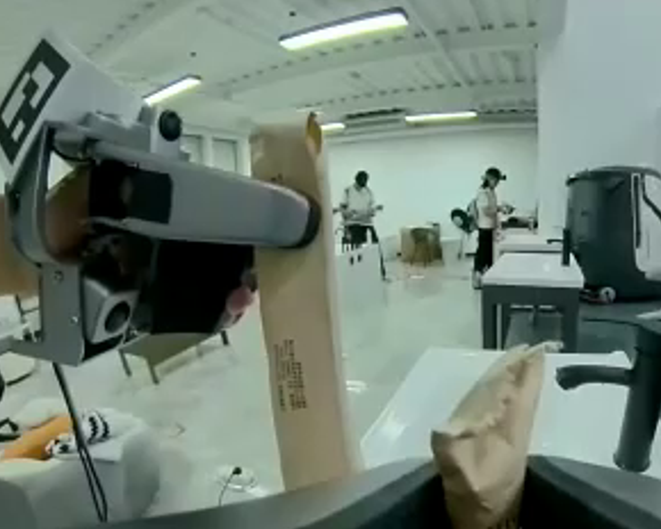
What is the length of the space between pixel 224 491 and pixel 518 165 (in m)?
4.982

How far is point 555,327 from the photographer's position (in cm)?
162.7

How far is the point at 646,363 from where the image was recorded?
230 mm

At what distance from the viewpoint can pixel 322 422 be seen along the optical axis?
16.6 cm

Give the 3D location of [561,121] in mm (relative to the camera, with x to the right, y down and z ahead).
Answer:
(2004, -1398, 2569)

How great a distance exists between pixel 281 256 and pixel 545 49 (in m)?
3.573

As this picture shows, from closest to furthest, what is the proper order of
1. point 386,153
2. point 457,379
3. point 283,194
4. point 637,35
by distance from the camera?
point 283,194, point 457,379, point 637,35, point 386,153

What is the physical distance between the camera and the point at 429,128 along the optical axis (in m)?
4.944

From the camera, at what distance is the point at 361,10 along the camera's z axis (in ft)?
9.704

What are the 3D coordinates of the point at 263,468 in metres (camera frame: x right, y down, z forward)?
(-0.366, 0.915, 1.548)

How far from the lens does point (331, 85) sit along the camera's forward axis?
4.784m

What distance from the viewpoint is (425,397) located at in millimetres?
546

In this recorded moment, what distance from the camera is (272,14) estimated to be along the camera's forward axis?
3.126 m

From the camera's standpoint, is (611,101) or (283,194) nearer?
(283,194)

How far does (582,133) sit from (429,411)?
11.591ft

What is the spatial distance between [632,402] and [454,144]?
16.918ft

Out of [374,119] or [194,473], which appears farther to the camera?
[374,119]

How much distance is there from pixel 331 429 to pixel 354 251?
4.182 m

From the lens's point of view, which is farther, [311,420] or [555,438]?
[555,438]

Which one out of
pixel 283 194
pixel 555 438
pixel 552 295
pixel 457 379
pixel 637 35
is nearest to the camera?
pixel 283 194

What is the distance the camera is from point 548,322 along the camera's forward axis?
1.722 meters

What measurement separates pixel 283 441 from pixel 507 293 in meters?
1.323

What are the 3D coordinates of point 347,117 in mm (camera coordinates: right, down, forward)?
(164, -2324, 5486)
